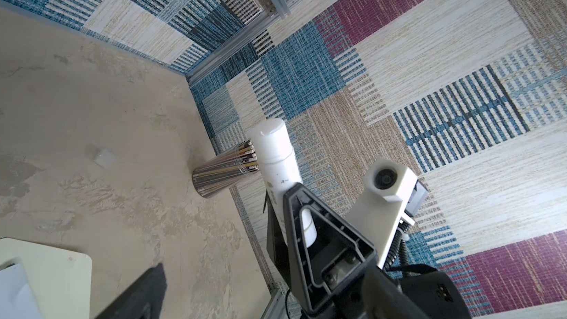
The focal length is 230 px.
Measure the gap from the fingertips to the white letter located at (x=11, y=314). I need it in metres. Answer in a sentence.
Measured at the fingertips, my distance to the white letter located at (x=11, y=314) is 0.330 m.
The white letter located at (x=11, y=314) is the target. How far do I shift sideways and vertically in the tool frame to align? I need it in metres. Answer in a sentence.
In the gripper frame, pointing the fingers straight at the white letter located at (x=11, y=314) calls for a shift of 0.267 m left and 0.172 m down.
